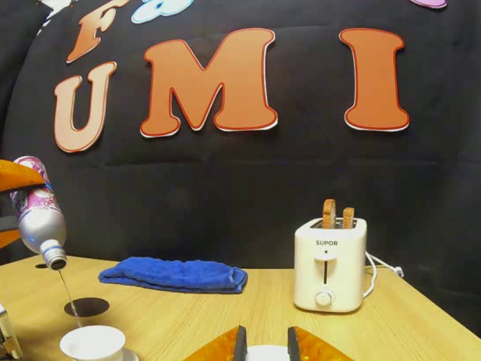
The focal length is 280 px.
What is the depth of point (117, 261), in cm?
77.0
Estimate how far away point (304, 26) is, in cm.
57.3
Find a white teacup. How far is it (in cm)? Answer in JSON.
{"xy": [91, 343], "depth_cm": 25.3}
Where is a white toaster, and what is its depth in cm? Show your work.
Pixel: (328, 260)
Edge pixels: (295, 264), (366, 265)
Apparent size = √((366 - 295)² + (265 - 264)²) = 71 px
True size ≈ 12.3 cm
Depth = focal length · true size / apparent size = 280 · 12.3 / 71 = 48.5 cm
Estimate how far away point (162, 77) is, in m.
0.67
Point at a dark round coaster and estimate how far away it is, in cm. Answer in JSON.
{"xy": [88, 307], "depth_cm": 45.3}
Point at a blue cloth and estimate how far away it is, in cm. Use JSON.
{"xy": [196, 276], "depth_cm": 62.7}
